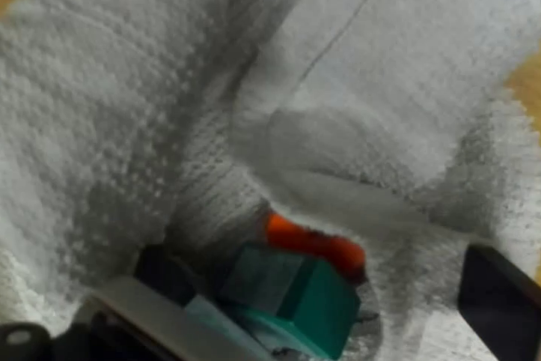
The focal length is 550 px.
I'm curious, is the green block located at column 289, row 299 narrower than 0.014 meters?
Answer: Nope
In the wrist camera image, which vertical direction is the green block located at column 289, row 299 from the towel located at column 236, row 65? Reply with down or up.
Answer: Down
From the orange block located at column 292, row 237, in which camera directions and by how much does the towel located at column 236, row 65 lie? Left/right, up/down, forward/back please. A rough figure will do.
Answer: Left: 0.02 meters / up: 0.05 meters / back: 0.02 meters
